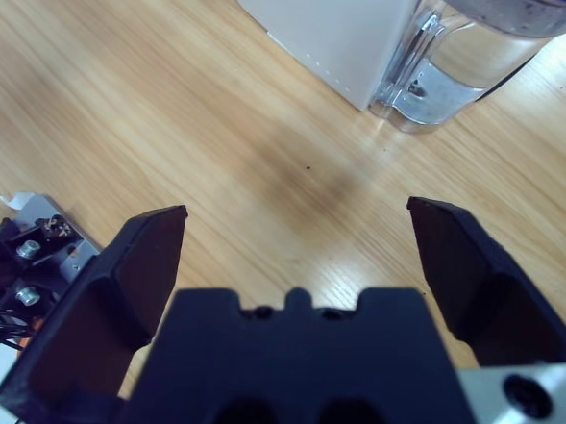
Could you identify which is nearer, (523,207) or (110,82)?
(523,207)

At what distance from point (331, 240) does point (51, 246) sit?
10.10 inches

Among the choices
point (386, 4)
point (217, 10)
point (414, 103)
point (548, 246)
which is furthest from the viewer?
point (217, 10)

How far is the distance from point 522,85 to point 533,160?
0.244 feet

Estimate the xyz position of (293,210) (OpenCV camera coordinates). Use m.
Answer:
(0.010, -0.002, 0.277)

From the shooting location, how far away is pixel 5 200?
30.2 centimetres

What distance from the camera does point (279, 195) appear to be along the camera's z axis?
0.279 m

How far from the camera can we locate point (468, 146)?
266 mm

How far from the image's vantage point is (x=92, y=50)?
311 millimetres

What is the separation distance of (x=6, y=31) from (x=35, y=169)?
0.171 metres

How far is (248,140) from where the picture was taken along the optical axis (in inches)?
11.29

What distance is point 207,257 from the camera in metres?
0.280

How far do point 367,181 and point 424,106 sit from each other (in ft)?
0.260

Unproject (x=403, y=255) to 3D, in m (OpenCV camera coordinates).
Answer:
(0.113, 0.041, 0.263)

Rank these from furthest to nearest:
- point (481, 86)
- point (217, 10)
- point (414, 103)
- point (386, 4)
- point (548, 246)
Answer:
point (217, 10) > point (548, 246) > point (414, 103) > point (481, 86) > point (386, 4)

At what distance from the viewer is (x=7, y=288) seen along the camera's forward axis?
24.3 cm

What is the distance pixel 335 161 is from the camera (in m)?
0.277

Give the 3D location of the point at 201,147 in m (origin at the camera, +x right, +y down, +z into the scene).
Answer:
(-0.081, -0.064, 0.291)

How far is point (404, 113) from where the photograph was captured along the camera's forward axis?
245 mm

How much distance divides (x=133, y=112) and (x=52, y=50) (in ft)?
0.395

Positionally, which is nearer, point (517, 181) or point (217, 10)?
point (517, 181)

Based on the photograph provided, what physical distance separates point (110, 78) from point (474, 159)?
373 mm

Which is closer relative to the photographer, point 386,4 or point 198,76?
point 386,4
